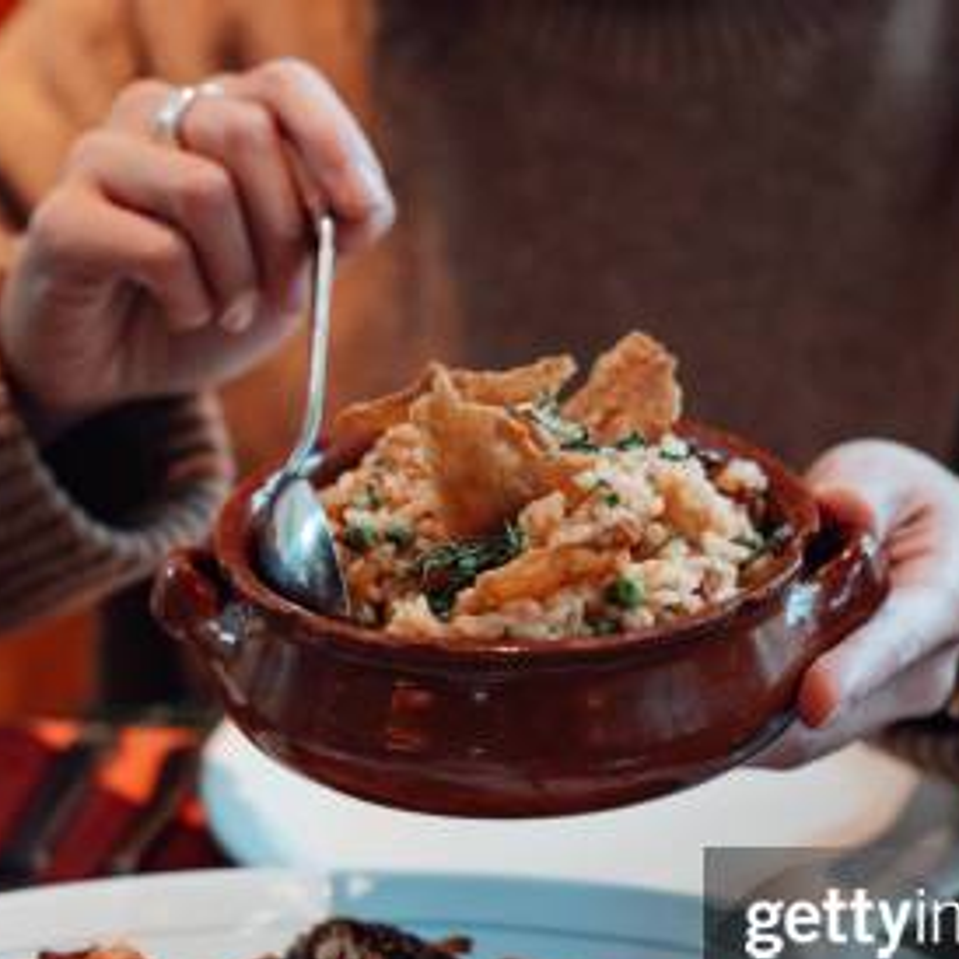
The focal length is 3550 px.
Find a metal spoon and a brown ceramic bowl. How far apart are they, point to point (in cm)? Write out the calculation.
Metal spoon: pixel (292, 488), depth ≈ 89.6 cm
Brown ceramic bowl: pixel (519, 684), depth ≈ 83.2 cm
Offset in the image plane ≈ 7.6 cm
Depth offset = 89.6 − 83.2 = 6.4 cm
Straight-line distance = √(offset in the image plane² + depth offset²) = √(7.6² + 6.4²) = 9.9 cm
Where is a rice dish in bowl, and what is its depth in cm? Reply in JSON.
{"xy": [544, 505], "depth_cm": 85.5}
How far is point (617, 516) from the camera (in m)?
0.849
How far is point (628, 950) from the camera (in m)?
1.025
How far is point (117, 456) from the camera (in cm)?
121.3
